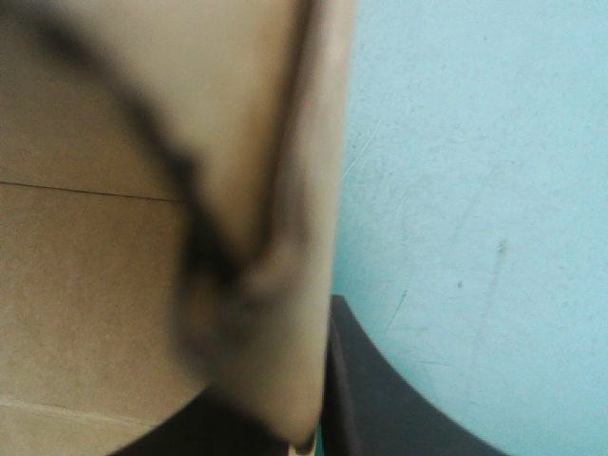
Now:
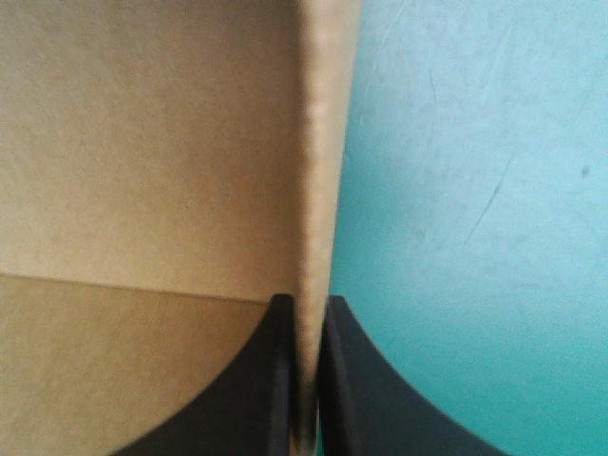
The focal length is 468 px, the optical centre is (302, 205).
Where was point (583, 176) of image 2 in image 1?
[459, 287]
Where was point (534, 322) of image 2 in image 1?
[437, 391]
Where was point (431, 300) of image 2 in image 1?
hidden
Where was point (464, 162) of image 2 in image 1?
[382, 277]
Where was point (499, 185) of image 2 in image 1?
[405, 292]
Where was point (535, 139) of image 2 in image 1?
[425, 263]
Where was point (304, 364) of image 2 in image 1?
moved
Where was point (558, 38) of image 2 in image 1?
[432, 203]
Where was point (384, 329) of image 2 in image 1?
hidden
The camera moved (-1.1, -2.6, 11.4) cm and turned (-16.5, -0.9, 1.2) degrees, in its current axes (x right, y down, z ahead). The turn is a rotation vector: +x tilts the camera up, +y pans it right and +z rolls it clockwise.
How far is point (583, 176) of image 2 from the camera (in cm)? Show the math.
Same point in image 1: (459, 287)
Lens distortion: small
With the camera's turn undone = (459, 287) rotated by (16.5, 0.9, -1.2) degrees = (466, 148)
Disparity in x = 466 - 583 = -117 px
Pixels from centre = 466 - 302 = 164 px
Depth = (focal length * move right - pixels from centre * move ahead) / disparity = (468 * (-1.1) - 164 * 11.4) / (-117) = (-514.8 - 1869.6) / (-117) = -2384.4 / (-117) = 20.4 cm
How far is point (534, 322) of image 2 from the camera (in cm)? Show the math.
Same point in image 1: (437, 391)
Lens distortion: small
With the camera's turn undone = (437, 391) rotated by (16.5, 0.9, -1.2) degrees = (438, 245)
Disparity in x = 438 - 534 = -96 px
Pixels from centre = 438 - 302 = 136 px
Depth = (focal length * move right - pixels from centre * move ahead) / disparity = (468 * (-1.1) - 136 * 11.4) / (-96) = (-514.8 - 1550.4) / (-96) = -2065.2 / (-96) = 21.5 cm
